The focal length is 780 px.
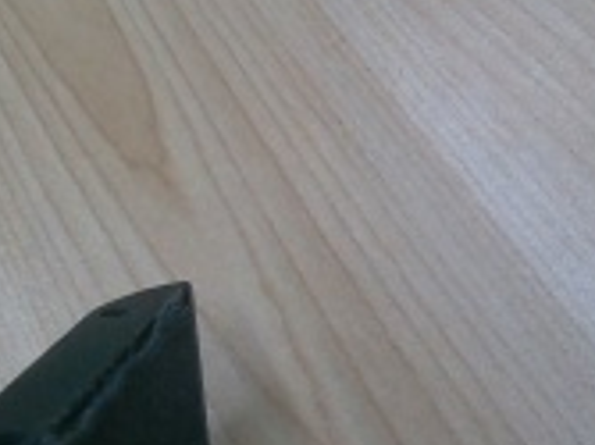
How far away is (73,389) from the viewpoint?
0.07 m

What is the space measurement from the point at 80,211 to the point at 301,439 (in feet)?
0.17

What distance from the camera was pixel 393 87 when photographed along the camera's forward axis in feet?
0.42

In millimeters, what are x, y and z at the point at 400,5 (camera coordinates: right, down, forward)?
(19, -39, 139)

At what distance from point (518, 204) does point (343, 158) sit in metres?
0.03

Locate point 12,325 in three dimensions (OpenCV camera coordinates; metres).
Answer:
(-0.039, 0.015, 0.115)

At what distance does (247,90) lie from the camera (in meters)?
0.13

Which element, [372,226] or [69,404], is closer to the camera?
[69,404]

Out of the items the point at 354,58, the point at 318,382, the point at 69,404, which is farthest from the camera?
the point at 354,58

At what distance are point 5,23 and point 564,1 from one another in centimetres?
9.9

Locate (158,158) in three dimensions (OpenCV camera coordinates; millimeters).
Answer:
(-21, -10, 127)

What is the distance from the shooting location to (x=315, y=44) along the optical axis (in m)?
0.14

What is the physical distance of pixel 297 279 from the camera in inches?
4.40

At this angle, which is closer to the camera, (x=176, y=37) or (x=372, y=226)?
(x=372, y=226)

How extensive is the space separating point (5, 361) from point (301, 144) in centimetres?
5.2

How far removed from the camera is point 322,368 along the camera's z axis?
0.10 m

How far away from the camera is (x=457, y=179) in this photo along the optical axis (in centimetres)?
11.7

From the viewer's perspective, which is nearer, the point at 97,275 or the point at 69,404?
the point at 69,404

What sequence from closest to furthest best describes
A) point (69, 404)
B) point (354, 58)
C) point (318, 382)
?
point (69, 404)
point (318, 382)
point (354, 58)

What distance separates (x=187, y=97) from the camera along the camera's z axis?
13.3cm

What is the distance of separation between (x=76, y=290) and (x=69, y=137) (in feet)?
0.09

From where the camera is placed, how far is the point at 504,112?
4.81 inches
